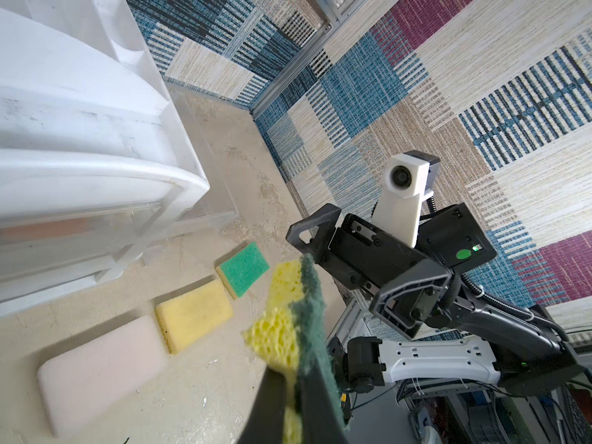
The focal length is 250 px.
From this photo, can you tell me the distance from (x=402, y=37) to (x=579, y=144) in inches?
18.52

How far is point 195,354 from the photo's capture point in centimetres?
38.7

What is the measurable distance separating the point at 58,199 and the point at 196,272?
1.062 ft

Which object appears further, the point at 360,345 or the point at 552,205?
the point at 552,205

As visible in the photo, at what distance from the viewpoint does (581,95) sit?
52.3cm

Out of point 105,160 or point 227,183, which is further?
point 227,183

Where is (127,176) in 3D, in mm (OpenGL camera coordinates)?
(-102, 26, -151)

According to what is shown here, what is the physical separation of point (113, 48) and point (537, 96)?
79.7 cm

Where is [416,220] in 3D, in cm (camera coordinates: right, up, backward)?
(11.8, 0.2, -24.3)

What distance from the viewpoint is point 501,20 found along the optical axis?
0.559m

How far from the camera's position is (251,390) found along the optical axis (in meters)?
0.429

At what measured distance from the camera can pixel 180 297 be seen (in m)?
0.392

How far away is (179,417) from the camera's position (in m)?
0.339

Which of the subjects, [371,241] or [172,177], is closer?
[172,177]

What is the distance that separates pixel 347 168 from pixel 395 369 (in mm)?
540

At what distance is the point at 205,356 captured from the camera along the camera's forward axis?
1.300ft

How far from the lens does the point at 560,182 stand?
22.30 inches
